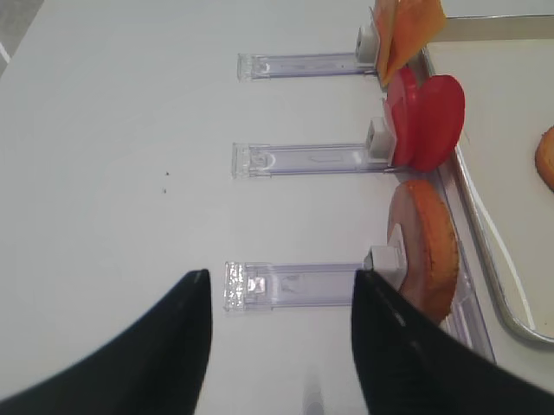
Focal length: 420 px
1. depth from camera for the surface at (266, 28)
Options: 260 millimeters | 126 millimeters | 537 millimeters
537 millimeters
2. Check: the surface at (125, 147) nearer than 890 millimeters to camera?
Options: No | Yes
Yes
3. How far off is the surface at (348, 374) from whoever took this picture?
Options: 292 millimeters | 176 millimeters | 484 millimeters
292 millimeters
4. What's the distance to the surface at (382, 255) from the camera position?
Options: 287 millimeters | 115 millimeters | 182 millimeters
287 millimeters
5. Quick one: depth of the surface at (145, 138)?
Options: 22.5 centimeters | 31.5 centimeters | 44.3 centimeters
44.3 centimeters
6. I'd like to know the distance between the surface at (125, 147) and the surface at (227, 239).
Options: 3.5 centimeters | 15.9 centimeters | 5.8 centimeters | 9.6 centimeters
15.9 centimeters
